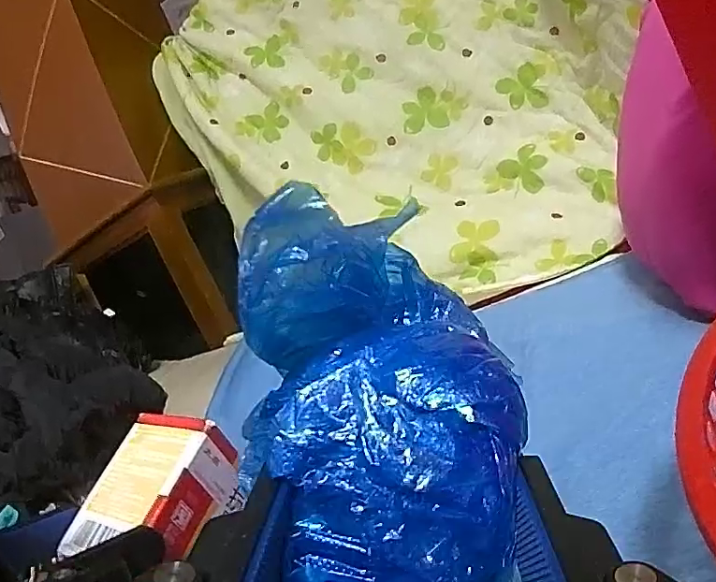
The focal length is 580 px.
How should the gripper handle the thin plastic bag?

Grip it gently so it doesn't tear

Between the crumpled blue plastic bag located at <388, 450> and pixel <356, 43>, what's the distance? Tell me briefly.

1194 mm

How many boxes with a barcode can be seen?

Just one

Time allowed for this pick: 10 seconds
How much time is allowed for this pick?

The time allowed for this pick is 10 seconds.

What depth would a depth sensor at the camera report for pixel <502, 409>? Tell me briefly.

Roughly 114 mm from the viewpoint.

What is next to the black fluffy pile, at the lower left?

A red, white and yellow box

